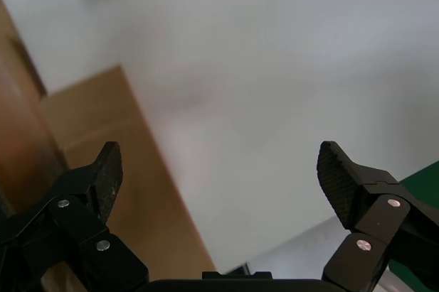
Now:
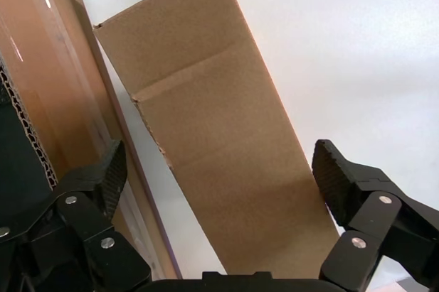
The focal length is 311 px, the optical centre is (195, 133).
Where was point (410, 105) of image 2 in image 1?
[310, 103]
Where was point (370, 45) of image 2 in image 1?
[269, 57]
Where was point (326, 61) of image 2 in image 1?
[234, 73]
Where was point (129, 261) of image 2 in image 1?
on the gripper
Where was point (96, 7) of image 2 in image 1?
[27, 47]
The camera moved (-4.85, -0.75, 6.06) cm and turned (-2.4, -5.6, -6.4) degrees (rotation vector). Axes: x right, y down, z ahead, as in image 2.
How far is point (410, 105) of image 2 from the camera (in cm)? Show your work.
In image 1: (310, 103)
Lens distortion: small
Without the rotation = (310, 103) rotated by (2.4, 5.6, 6.4) degrees = (350, 104)
Disparity in x = 350 - 410 = -60 px
Pixels from centre = 350 - 195 = 155 px
Depth = (focal length * move right - pixels from centre * move ahead) / disparity = (311 * (-4.85) - 155 * 6.06) / (-60) = (-1508.35 - 939.3) / (-60) = -2447.65 / (-60) = 40.8 cm
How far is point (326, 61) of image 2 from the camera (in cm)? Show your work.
In image 1: (234, 73)
Lens distortion: small
Without the rotation = (234, 73) rotated by (2.4, 5.6, 6.4) degrees = (273, 65)
Disparity in x = 273 - 326 = -53 px
Pixels from centre = 273 - 195 = 78 px
Depth = (focal length * move right - pixels from centre * move ahead) / disparity = (311 * (-4.85) - 78 * 6.06) / (-53) = (-1508.35 - 472.68) / (-53) = -1981.03 / (-53) = 37.4 cm
